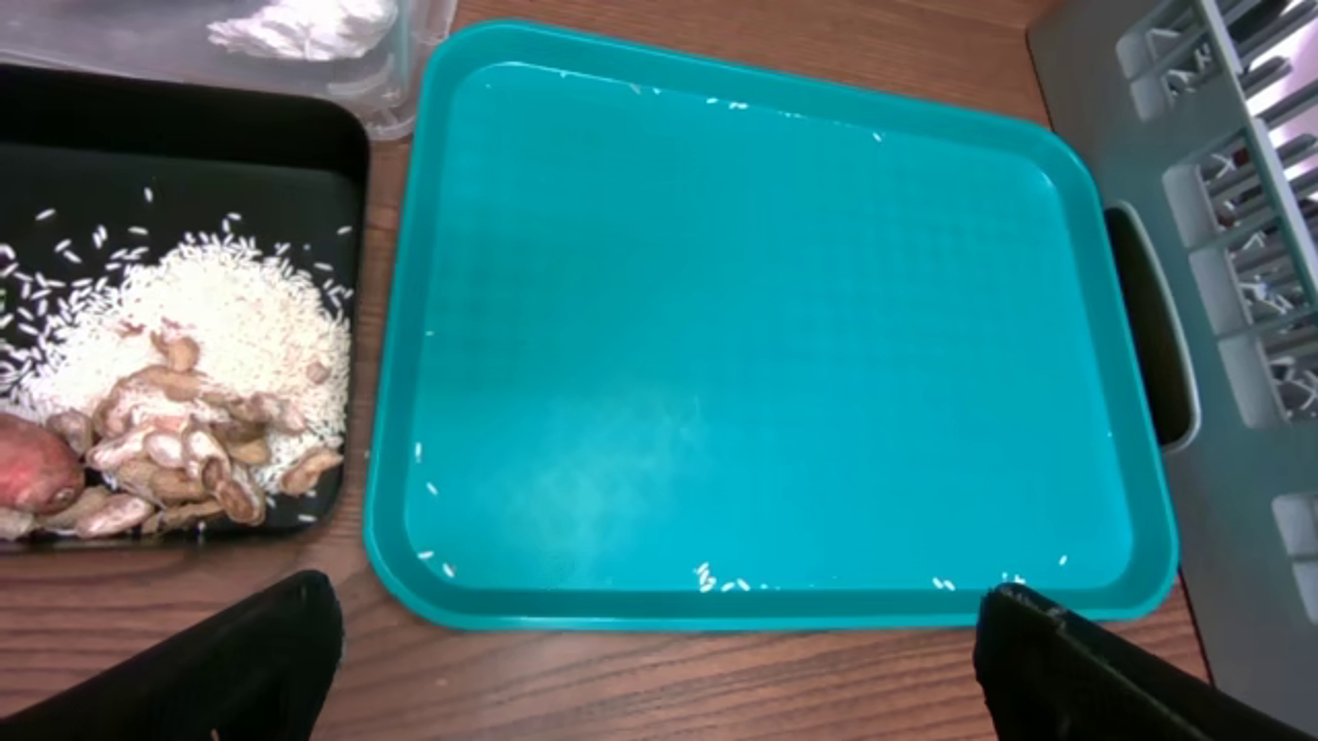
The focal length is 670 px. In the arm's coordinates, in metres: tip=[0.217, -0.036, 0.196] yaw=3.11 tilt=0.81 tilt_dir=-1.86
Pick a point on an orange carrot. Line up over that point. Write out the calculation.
Orange carrot: at (31, 457)
Where the gripper would land: (534, 599)
Gap right in the picture ≈ -0.179 m
Gap up in the picture ≈ 0.045 m
Picture right, in the arm's axes = (cos(yaw), sin(yaw)) = (cos(3.11), sin(3.11)) = (-1.000, 0.032)
Picture up, in the arm's axes = (-sin(yaw), cos(yaw)) = (-0.032, -1.000)
Move = gap right × picture right + gap up × picture up = -0.179 × (-1.000, 0.032) + 0.045 × (-0.032, -1.000) = (0.178, -0.051) m
New position = tip + move = (0.217, -0.036) + (0.178, -0.051) = (0.395, -0.087) m
Distance to move = √(0.178² + (-0.051)²) = 0.185 m
Lined up to begin with (within 0.02 m)? 0.185 ≥ 0.02, so no
